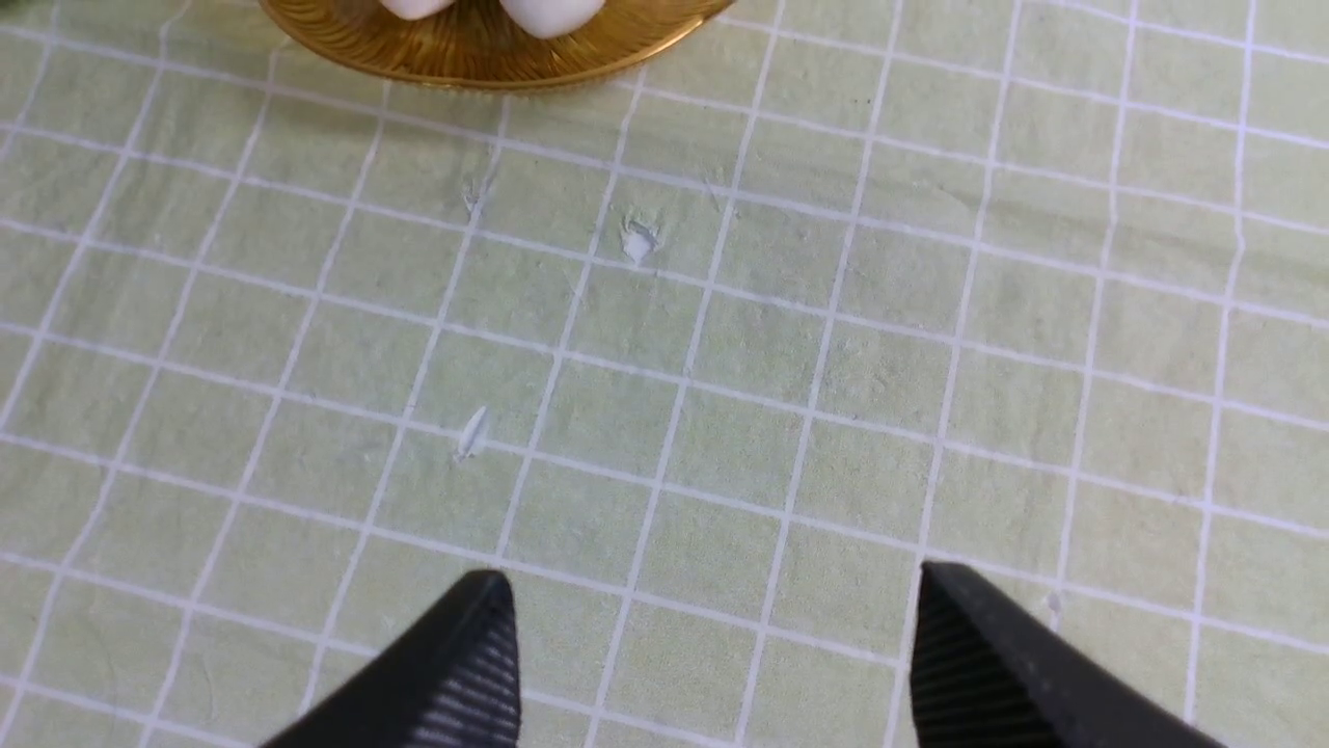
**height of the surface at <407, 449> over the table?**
0.0 cm.

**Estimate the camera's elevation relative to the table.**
33.6 cm.

